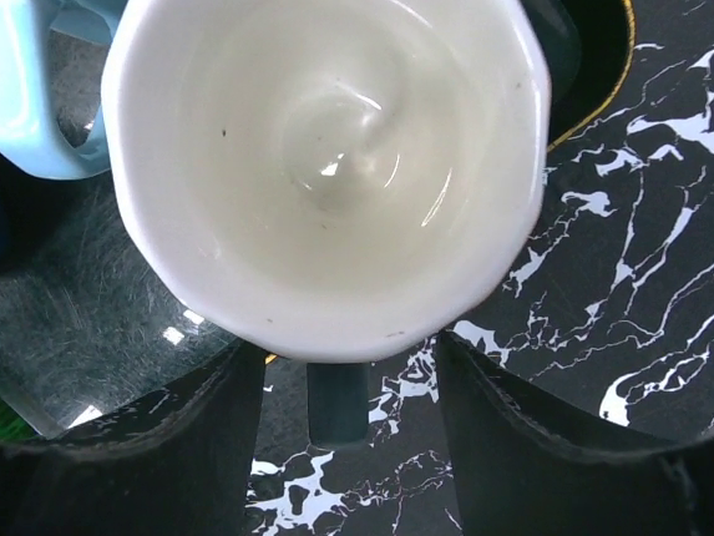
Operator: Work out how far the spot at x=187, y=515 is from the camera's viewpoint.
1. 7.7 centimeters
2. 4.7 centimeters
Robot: 1. 7.7 centimeters
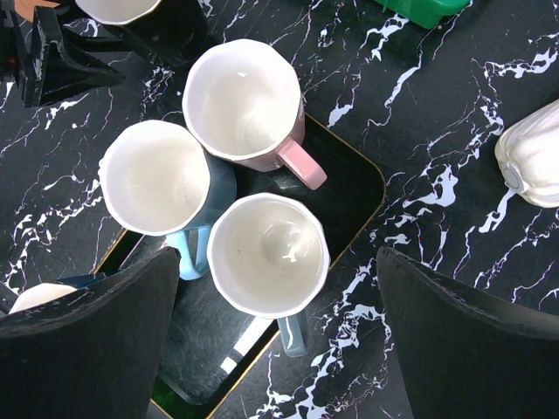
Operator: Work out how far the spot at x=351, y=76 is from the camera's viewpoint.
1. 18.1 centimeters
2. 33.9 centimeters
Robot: 2. 33.9 centimeters
